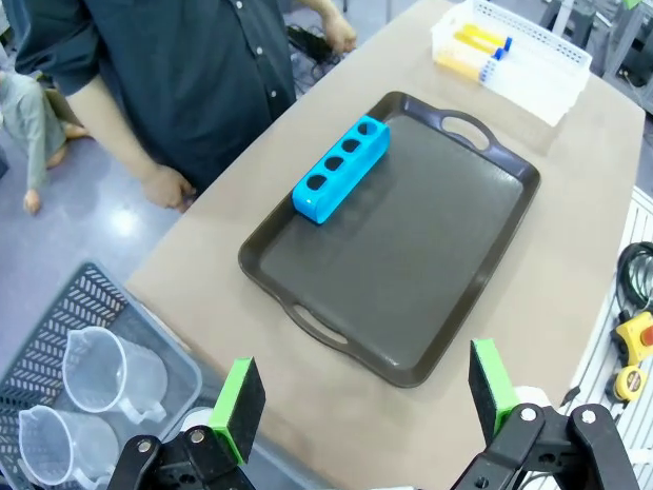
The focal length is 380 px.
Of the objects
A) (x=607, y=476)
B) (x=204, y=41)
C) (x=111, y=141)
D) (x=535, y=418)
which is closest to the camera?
(x=607, y=476)

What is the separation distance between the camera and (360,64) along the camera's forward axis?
0.674 metres

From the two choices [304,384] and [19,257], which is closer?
[304,384]

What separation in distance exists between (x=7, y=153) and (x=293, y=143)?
2671mm

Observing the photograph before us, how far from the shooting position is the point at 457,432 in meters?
0.409

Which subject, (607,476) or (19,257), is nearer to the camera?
(607,476)

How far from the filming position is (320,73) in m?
1.906

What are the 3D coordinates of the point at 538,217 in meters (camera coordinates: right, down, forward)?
(0.324, -0.043, 0.522)

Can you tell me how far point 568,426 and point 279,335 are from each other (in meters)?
0.417

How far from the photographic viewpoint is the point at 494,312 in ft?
1.538

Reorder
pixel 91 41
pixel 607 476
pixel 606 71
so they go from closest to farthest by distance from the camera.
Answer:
pixel 607 476
pixel 91 41
pixel 606 71

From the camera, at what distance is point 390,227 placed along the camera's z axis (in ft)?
1.712

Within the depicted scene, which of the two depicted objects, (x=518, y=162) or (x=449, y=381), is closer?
(x=449, y=381)

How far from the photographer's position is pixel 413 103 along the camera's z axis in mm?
599

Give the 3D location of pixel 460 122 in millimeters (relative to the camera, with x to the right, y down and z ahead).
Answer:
(224, -205, 591)

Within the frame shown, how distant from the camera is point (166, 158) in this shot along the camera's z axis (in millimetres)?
687

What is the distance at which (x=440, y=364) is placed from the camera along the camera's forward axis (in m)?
0.447

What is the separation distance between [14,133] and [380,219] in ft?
6.714

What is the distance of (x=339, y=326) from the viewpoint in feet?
1.545

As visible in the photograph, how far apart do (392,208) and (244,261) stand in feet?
0.712

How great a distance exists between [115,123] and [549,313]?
2.411ft

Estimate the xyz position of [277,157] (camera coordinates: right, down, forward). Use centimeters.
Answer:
(-7.7, -13.8, 58.9)

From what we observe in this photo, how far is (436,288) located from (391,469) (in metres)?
0.237
